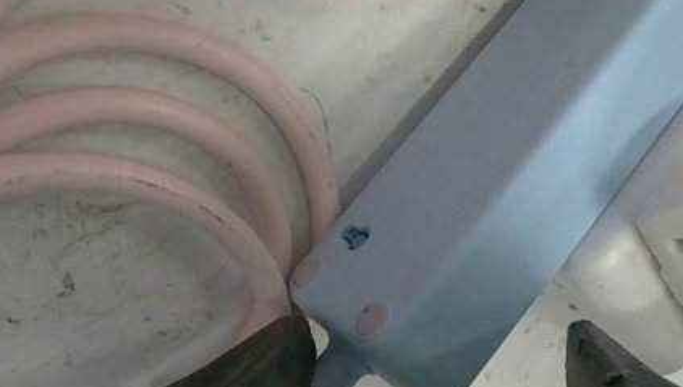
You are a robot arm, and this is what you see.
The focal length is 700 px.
At what distance from the camera does the surface at column 437, row 214 appear? (in centimetres)
Depth: 14.5 cm.
Camera-to-surface at column 657, row 144 range? (in centimetres)
Depth: 15.3 cm.
how about the surface at column 497, row 233, is it farther than 6 cm from the camera
(Y/N)
Y
The surface at column 97, row 209: less than 9.2 cm from camera? (Y/N)
N
Taking depth into account, what's the distance between the surface at column 314, row 180 and the surface at column 437, row 214? (in centimetres)
3.5 cm
What's the camera depth reading for the surface at column 311, row 269? (in centimetres)
It's 15.8 cm away.
What's the range from the camera to the surface at column 183, row 323? (in centimetres)
About 16.6 cm from the camera.
Find out if the surface at column 314, row 180 is farther than 30 cm from the camera
(Y/N)
N
